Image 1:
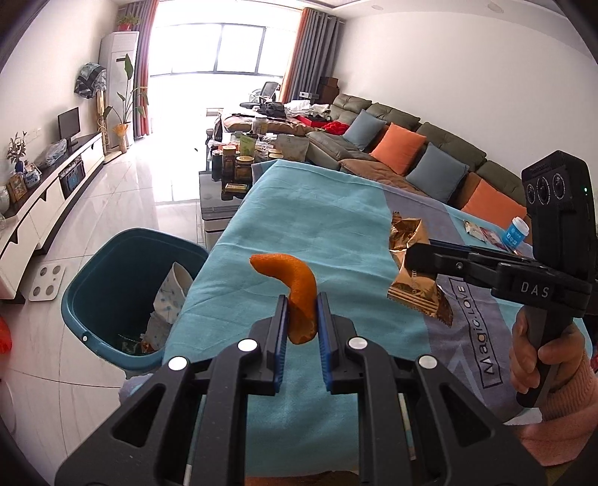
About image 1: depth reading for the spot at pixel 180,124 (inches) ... 125.9
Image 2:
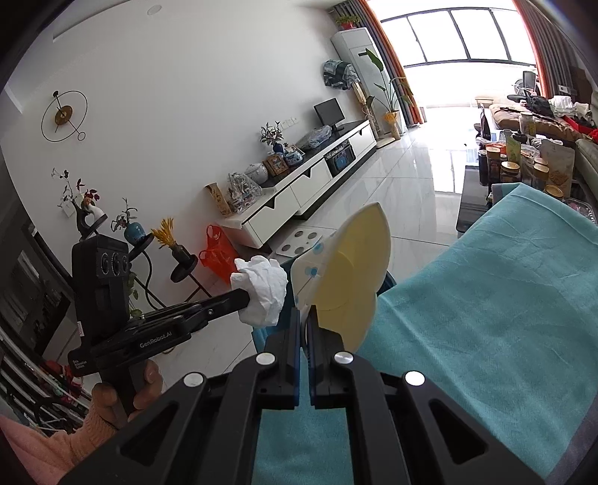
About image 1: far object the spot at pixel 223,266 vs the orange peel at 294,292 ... spot at pixel 223,266
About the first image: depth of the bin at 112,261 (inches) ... 10.2
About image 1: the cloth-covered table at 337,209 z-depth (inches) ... 12.9
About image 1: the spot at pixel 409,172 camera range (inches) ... 65.2
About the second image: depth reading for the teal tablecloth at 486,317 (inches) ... 5.3
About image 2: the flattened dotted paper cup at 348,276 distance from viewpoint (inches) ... 5.1
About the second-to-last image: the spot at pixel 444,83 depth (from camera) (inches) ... 56.8
